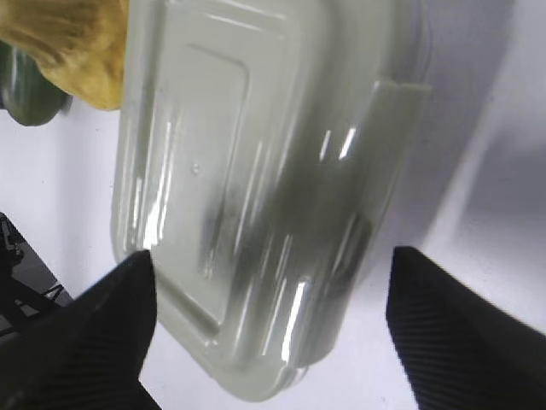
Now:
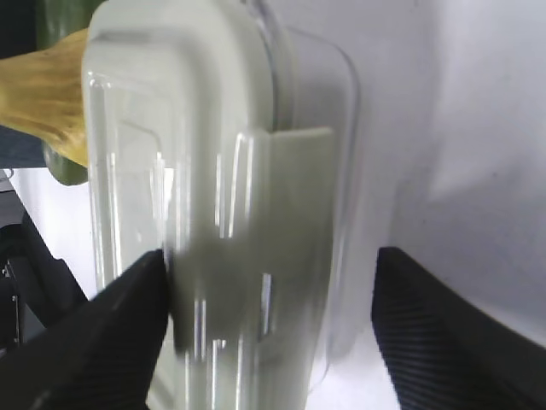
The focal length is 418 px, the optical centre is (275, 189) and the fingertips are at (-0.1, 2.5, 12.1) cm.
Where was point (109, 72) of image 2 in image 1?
out of view
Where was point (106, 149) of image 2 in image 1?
[157, 72]
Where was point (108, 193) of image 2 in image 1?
[152, 119]
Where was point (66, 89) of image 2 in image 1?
[73, 7]
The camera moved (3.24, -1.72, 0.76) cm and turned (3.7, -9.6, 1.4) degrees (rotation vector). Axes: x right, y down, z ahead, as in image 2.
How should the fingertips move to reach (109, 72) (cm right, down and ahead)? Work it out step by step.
Match in image 1: out of view, so can't triangulate
Depth by eye ≈ 11.3 cm
Right of the camera = (x - centre x) × depth / focal length = (109 - 275) × 11.3 / 418 = -4.5 cm
Down from the camera = (y - centre y) × depth / focal length = (72 - 189) × 11.3 / 418 = -3.2 cm
From the fingertips = (right, down, depth) - fingertips = (-4.5, -3.2, 11.3) - (-0.1, 2.5, 12.1) = (-4.4, -5.7, -0.8) cm
Would closing now pinch that exact spot? no
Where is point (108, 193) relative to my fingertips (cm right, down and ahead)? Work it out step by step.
Match in image 1: (152, 119)
Lens distortion: small
With the camera's turn undone = (152, 119) rotated by (-3.7, 9.6, -1.4) degrees = (225, 150)
Shift in x = 225 - 108 = 117 px
Pixels from centre = 225 - 275 = -50 px
Depth = (focal length × move right - pixels from centre × move ahead) / shift = (418 × 3.24 - (-50) × 0.76) / 117 = (1354.32 - (-38)) / 117 = 1392.32 / 117 = 11.9 cm
Right of the camera = (x - centre x) × depth / focal length = (108 - 275) × 11.9 / 418 = -4.8 cm
Down from the camera = (y - centre y) × depth / focal length = (193 - 189) × 11.9 / 418 = 0.1 cm
From the fingertips = (right, down, depth) - fingertips = (-4.8, 0.1, 11.9) - (-0.1, 2.5, 12.1) = (-4.7, -2.4, -0.2) cm
Would closing now pinch that exact spot? no
